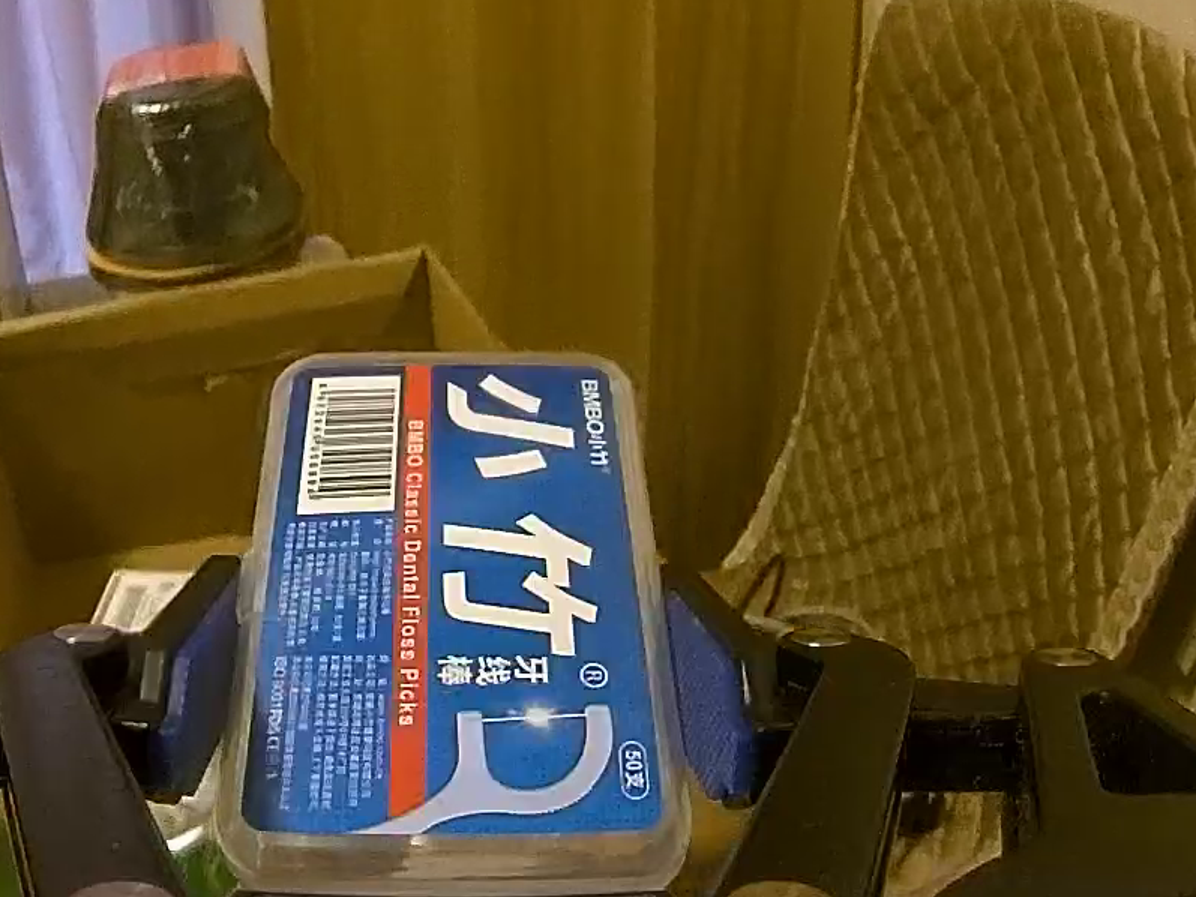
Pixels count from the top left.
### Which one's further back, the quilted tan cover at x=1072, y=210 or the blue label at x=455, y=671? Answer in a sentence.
Of the two, the quilted tan cover at x=1072, y=210 and the blue label at x=455, y=671, the farther is the quilted tan cover.

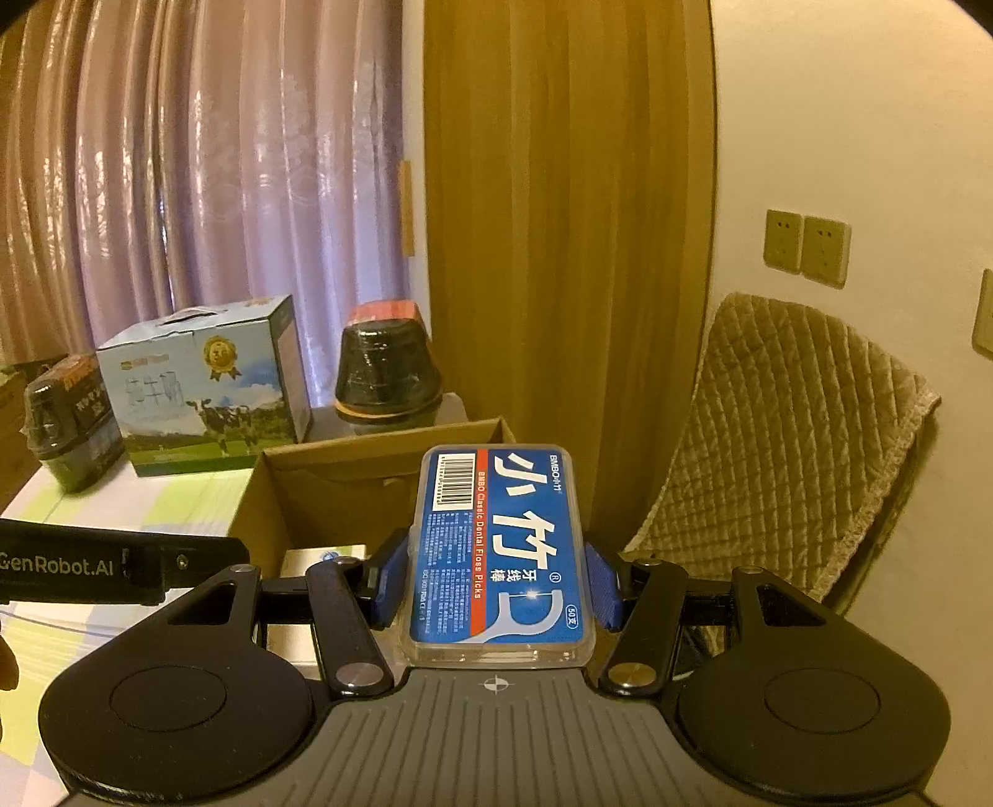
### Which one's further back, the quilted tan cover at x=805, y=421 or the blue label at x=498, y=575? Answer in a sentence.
Of the two, the quilted tan cover at x=805, y=421 and the blue label at x=498, y=575, the farther is the quilted tan cover.

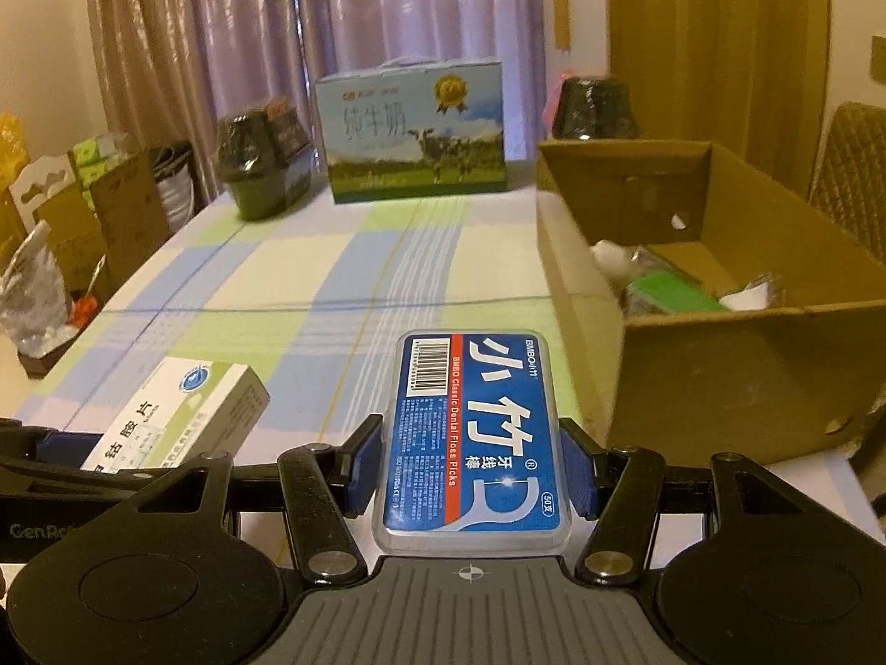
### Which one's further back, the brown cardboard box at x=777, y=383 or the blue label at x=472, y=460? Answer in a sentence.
Of the two, the brown cardboard box at x=777, y=383 and the blue label at x=472, y=460, the farther is the brown cardboard box.

